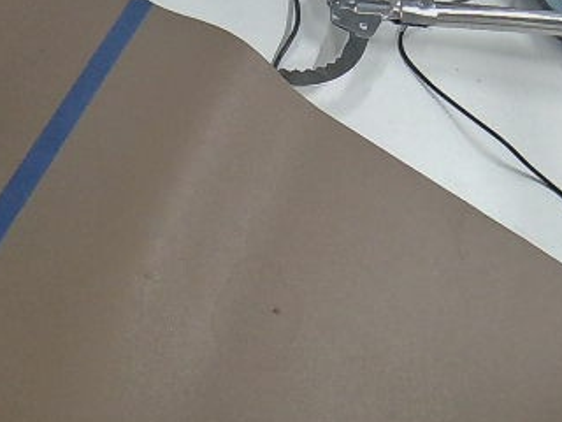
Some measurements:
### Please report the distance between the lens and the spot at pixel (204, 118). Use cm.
38.9 cm

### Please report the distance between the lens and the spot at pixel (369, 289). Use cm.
39.0 cm

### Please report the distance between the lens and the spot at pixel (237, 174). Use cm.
38.3 cm

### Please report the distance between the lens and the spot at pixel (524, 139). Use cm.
65.6 cm

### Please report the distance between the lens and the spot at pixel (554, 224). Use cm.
62.9 cm

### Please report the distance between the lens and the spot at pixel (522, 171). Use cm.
63.8 cm

